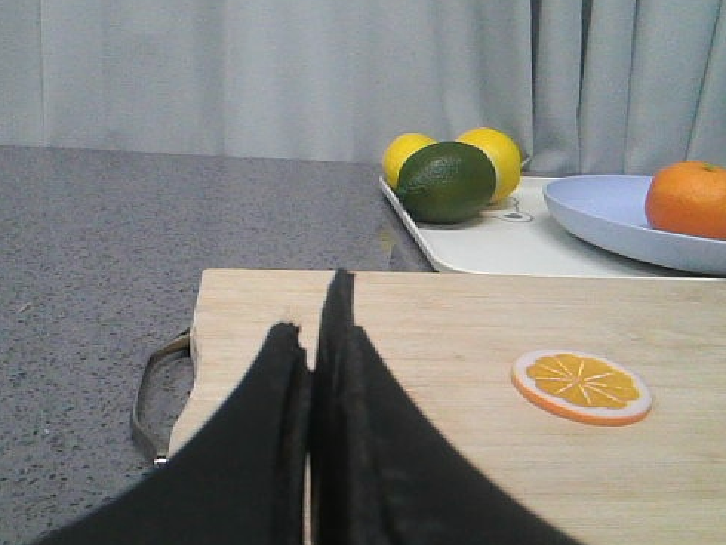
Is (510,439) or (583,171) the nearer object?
(510,439)

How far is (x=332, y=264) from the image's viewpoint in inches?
19.35

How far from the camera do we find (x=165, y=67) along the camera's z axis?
72.4 cm

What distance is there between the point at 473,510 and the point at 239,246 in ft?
1.48

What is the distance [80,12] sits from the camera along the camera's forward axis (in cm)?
69.0

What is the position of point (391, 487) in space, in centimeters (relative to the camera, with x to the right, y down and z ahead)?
(0.3, 2.1, 7.5)

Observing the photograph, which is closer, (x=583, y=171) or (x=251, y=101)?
(x=251, y=101)

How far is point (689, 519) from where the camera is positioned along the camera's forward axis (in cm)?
25.6

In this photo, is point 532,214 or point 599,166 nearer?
point 532,214

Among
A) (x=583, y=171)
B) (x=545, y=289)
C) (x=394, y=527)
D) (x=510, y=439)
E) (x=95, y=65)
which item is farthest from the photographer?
(x=583, y=171)

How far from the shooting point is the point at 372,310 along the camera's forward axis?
0.39m

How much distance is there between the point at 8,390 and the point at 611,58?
2.277ft

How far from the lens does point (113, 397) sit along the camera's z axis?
315 mm

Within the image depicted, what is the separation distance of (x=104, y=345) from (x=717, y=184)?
0.42 meters

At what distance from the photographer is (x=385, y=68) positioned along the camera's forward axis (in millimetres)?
759

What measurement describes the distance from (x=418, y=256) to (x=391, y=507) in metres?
0.45

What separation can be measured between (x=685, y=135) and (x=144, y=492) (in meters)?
0.87

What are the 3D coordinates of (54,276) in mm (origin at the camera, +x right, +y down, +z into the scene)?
(-187, 2, 434)

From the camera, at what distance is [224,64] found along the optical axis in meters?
0.73

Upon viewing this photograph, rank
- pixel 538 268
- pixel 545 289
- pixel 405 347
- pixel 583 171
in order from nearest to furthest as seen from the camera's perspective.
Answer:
pixel 405 347 < pixel 545 289 < pixel 538 268 < pixel 583 171

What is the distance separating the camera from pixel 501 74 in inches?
30.22

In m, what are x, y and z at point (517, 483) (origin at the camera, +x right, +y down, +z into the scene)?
(0.054, 0.073, 0.265)
